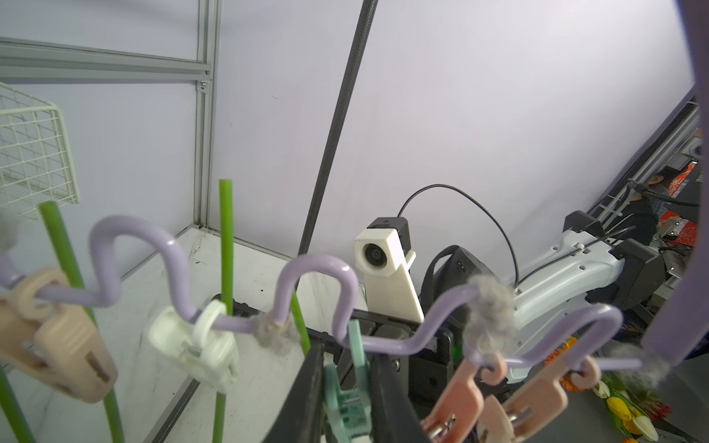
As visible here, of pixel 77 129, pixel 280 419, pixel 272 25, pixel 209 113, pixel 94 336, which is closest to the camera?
pixel 280 419

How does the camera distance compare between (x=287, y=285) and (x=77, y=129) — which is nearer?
(x=287, y=285)

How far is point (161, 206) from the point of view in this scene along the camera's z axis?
0.597 meters

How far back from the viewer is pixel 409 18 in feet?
1.659

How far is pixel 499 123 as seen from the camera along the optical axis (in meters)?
0.569

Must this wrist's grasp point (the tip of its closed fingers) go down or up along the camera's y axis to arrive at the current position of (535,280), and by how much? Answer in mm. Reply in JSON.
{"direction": "down", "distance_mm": 25}

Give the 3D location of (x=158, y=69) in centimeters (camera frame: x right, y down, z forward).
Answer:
(-34.9, -25.6, 45.6)

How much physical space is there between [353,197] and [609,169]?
0.616 m

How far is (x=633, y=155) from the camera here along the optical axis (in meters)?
0.569

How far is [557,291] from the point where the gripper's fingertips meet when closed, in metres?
0.341

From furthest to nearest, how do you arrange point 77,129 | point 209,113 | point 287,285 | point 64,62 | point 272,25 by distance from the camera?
point 209,113 > point 272,25 > point 77,129 > point 64,62 > point 287,285

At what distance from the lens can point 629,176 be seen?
58.1 centimetres

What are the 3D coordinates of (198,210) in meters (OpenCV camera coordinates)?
(-0.445, -0.022, 0.738)

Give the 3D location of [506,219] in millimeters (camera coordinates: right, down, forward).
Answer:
(422, 2, 664)

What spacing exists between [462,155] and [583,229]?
30.9cm

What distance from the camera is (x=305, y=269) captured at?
83 millimetres

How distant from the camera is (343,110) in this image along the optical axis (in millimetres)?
330

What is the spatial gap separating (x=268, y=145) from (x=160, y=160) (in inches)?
9.34

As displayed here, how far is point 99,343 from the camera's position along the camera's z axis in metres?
0.115

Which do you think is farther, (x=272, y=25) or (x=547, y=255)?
(x=272, y=25)

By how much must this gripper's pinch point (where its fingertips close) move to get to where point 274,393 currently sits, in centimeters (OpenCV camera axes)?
(-13.1, 24.1, 34.5)

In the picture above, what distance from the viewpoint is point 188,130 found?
23.80 inches

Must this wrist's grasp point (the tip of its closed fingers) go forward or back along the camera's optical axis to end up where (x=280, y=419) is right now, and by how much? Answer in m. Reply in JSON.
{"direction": "back", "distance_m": 0.034}

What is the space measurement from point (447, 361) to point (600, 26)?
67.6cm

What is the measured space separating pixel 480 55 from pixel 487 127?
0.142 meters

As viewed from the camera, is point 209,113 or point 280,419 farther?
point 209,113

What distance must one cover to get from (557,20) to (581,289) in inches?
19.20
